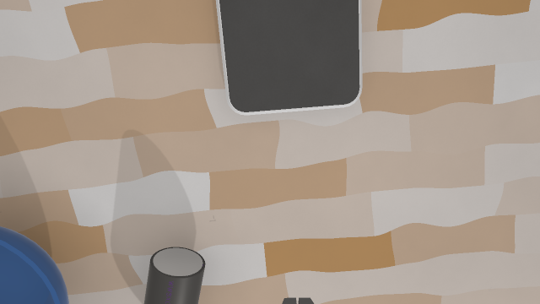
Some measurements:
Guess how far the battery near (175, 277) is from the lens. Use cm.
20.4
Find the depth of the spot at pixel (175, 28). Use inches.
7.9
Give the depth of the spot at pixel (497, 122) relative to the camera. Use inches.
8.6
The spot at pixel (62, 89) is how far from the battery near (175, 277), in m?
0.126
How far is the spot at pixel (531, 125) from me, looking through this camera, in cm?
22.0
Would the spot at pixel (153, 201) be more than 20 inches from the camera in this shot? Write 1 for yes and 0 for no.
0
